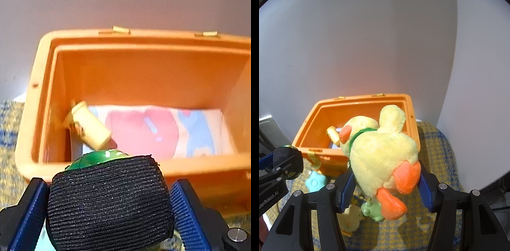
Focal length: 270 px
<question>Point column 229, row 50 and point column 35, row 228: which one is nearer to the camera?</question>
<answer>Point column 35, row 228</answer>
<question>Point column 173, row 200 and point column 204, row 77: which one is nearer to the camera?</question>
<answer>Point column 173, row 200</answer>
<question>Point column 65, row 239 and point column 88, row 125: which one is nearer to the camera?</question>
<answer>Point column 65, row 239</answer>
